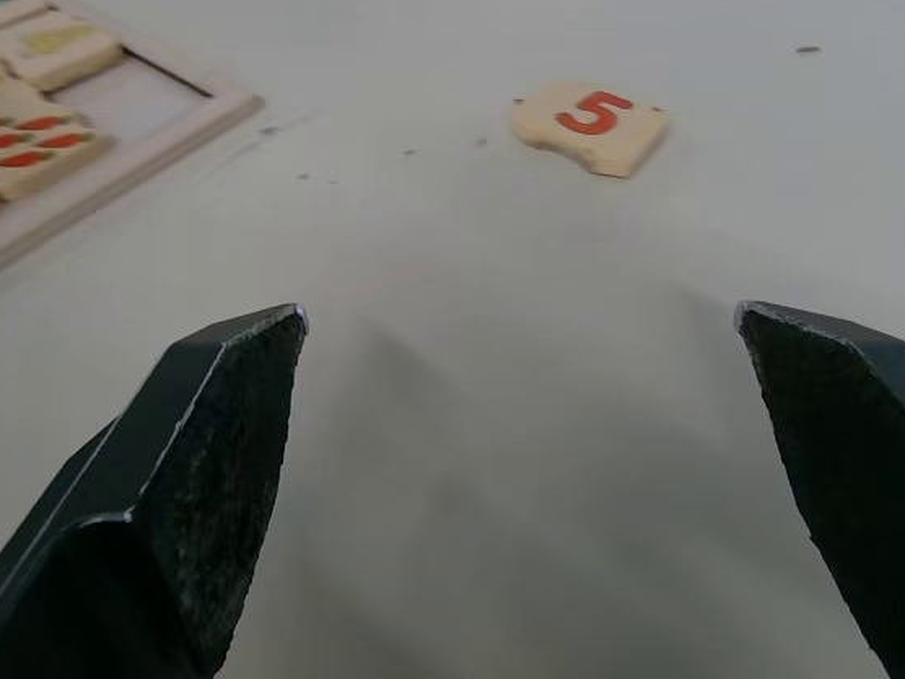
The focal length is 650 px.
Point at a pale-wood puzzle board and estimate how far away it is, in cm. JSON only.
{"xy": [31, 59], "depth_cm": 18.3}
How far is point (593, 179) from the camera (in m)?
0.156
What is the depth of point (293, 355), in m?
0.097
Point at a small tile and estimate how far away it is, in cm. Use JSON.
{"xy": [581, 121], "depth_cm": 16.6}
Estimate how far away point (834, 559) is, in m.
0.075
